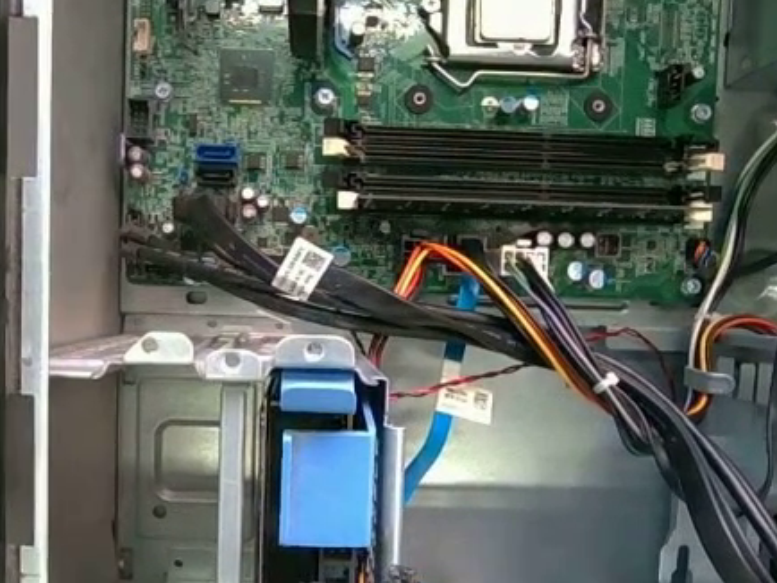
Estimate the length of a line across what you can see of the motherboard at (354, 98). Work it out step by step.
Actual size ≈ 24.4 cm
Edge pixels: (126, 97), (715, 102)
Size in pixels = √((715 − 126)² + (102 − 97)²) = 589 px
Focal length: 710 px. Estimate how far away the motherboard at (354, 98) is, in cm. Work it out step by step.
Depth = focal length × actual size / size in pixels = 710 × 24.4 / 589 = 29.4 cm
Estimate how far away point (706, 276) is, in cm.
29.6
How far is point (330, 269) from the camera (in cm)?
22.4
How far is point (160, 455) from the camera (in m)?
0.313
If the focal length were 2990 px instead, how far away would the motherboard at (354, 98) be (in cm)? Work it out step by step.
Depth = focal length × actual size / size in pixels = 2990 × 24.4 / 589 = 123.9 cm
